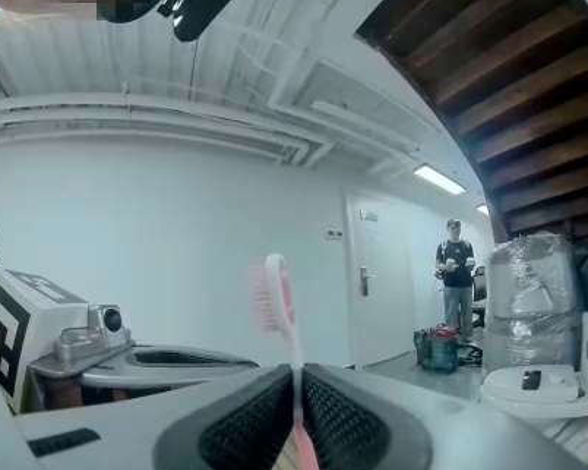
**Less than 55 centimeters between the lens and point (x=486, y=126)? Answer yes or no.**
No.

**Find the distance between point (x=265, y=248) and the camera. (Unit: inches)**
About 80.7 inches.

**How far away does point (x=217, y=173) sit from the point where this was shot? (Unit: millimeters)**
About 2034 millimeters.

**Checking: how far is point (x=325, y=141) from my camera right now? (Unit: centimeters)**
About 207.6 centimeters.

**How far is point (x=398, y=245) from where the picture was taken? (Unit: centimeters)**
About 287.5 centimeters.

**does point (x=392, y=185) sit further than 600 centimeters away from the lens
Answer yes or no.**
No.

